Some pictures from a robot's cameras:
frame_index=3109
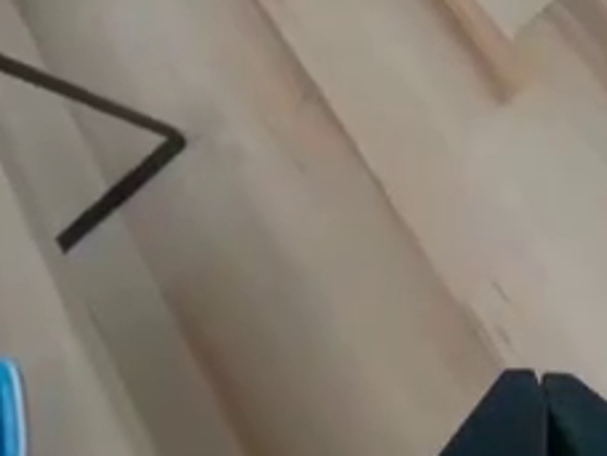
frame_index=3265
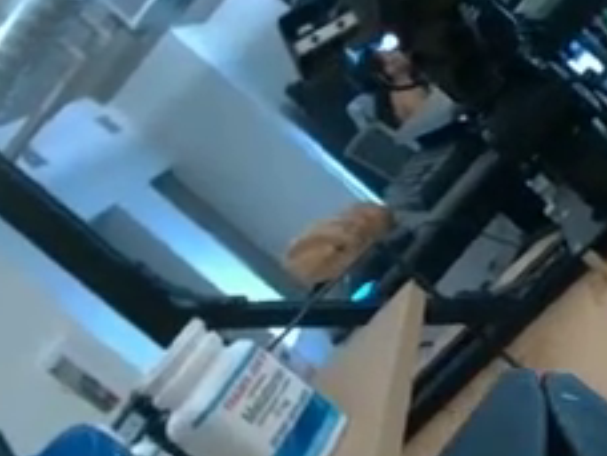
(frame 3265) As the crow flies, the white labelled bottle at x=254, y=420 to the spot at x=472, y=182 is 81 centimeters.
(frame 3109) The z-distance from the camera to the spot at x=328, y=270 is 45 centimeters.
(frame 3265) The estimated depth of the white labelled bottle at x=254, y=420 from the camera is 37 centimeters.
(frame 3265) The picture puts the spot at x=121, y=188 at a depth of 523 centimeters.
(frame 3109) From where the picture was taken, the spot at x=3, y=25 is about 60 centimeters away.
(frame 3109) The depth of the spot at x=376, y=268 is 43 centimeters.
